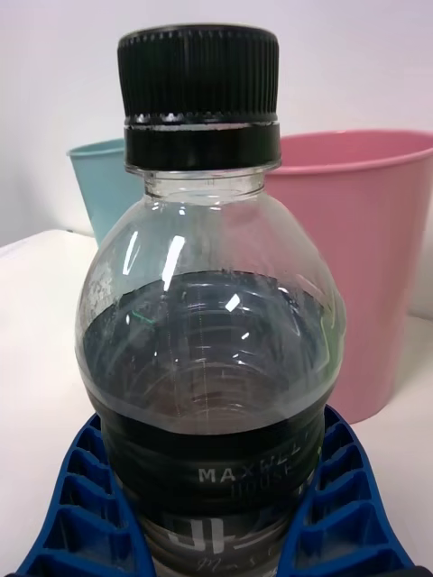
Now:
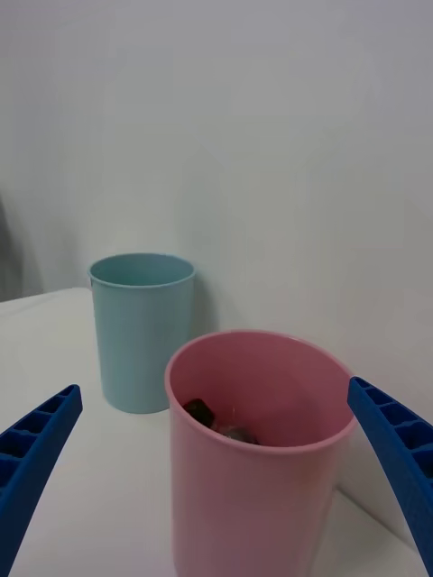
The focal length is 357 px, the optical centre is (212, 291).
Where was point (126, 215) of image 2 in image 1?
[83, 120]
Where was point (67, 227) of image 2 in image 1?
[15, 172]
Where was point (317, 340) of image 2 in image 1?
hidden
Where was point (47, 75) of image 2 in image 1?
out of view
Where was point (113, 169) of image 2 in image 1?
[53, 71]
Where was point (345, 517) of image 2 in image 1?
[406, 327]
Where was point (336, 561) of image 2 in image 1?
[413, 358]
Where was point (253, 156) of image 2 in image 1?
out of view
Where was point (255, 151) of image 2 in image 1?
out of view
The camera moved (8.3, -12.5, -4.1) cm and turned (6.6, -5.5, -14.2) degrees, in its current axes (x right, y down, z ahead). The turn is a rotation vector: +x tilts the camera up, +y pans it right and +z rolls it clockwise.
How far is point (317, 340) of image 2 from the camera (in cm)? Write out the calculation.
In image 1: hidden, so can't triangulate
Depth ≈ 44.7 cm
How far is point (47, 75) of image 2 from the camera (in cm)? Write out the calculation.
In image 1: out of view, so can't triangulate
Depth ≈ 93.0 cm
